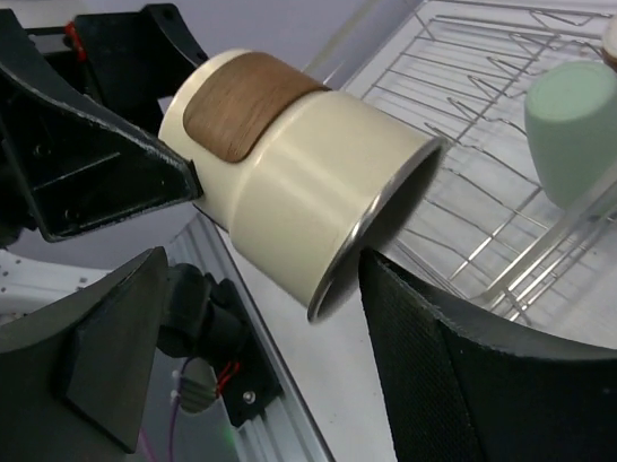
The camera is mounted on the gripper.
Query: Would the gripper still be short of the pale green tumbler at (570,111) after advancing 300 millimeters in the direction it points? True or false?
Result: False.
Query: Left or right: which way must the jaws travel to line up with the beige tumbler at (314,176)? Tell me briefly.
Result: Easy: right.
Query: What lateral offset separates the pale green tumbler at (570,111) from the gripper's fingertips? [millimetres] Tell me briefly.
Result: 199 millimeters right, roughly.
